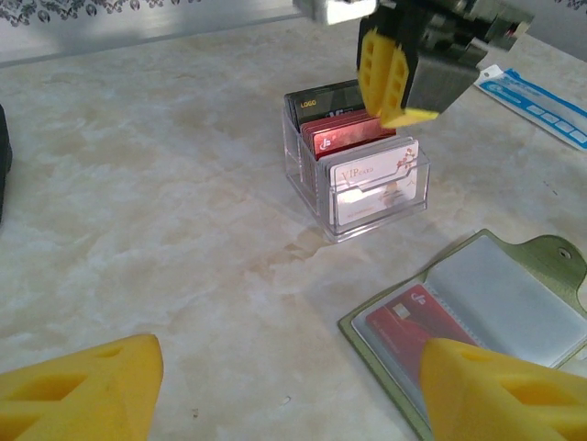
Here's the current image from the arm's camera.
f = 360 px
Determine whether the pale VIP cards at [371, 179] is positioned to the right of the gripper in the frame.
yep

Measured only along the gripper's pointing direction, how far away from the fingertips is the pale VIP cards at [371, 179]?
approximately 0.223 m

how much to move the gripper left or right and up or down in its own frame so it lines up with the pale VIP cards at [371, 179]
right by 0.068 m, down by 0.029 m

